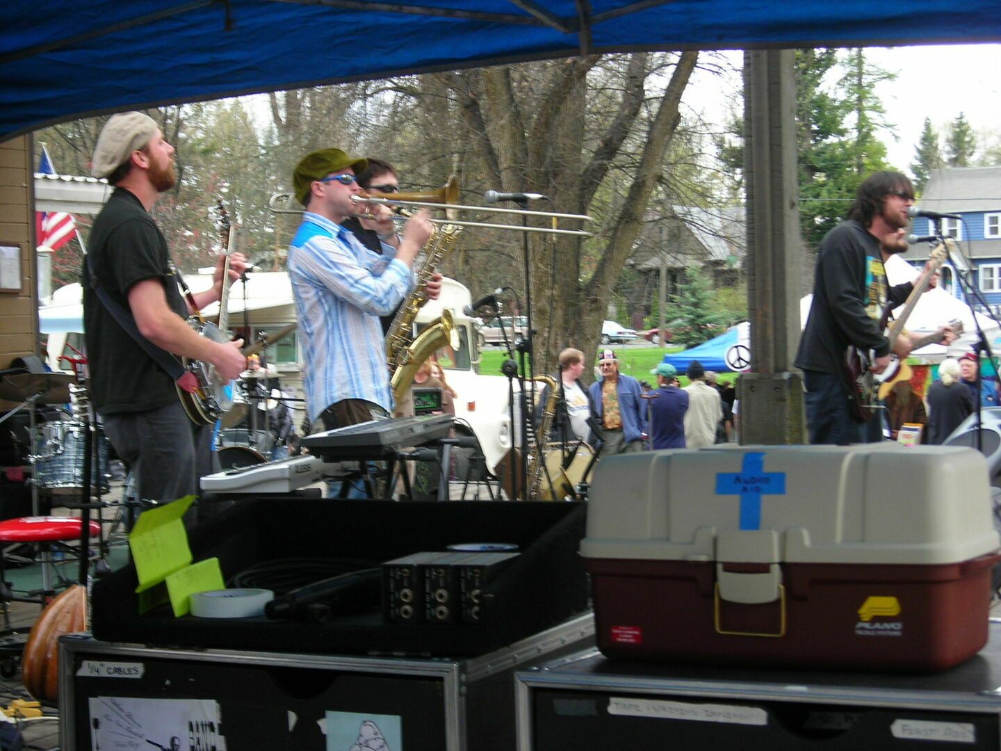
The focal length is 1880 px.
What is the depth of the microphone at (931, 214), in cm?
815.0
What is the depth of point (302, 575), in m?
2.693
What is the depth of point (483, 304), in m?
7.576
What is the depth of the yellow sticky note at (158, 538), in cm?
248.0
